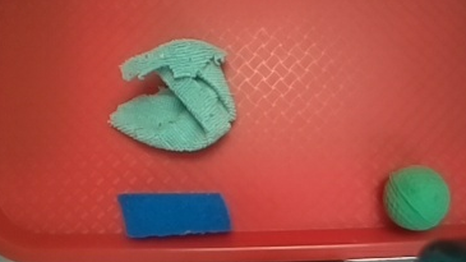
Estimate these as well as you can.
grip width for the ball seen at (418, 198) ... 0.046 metres.
